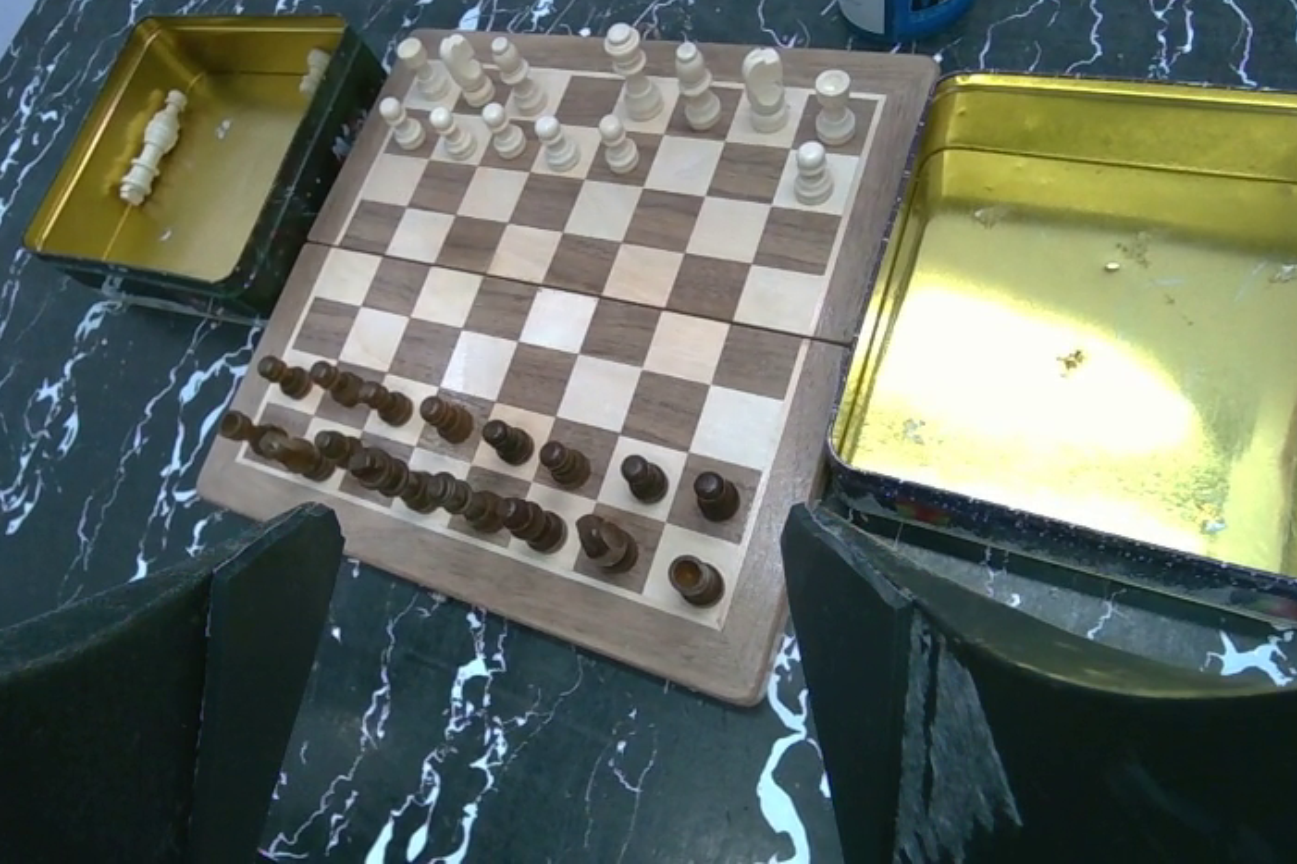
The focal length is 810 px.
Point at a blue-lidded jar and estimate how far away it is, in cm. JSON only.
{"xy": [903, 12], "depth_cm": 36.6}
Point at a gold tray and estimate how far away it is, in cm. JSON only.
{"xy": [1116, 374], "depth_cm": 30.3}
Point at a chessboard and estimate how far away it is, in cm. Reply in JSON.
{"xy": [615, 313], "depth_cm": 35.4}
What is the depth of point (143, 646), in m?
0.09
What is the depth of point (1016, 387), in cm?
31.3
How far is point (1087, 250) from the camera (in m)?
0.32
